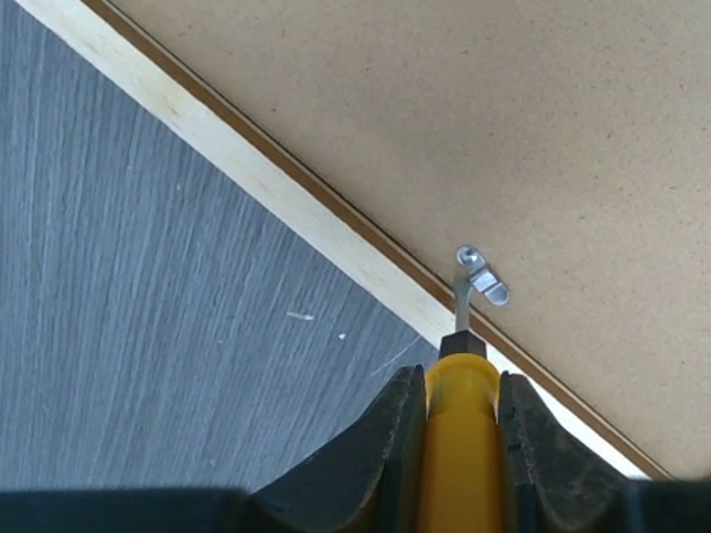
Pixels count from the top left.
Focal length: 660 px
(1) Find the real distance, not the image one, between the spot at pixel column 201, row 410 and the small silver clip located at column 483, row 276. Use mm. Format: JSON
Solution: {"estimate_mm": 151}
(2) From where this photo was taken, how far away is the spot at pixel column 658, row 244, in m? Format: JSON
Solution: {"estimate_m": 0.188}
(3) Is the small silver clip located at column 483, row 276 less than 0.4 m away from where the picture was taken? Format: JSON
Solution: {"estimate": true}
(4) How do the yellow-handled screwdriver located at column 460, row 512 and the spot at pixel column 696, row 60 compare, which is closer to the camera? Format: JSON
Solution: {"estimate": "yellow-handled screwdriver located at column 460, row 512"}
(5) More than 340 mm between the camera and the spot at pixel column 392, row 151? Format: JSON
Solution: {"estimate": false}
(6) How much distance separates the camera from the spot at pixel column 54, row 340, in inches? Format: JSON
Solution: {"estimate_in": 12.3}
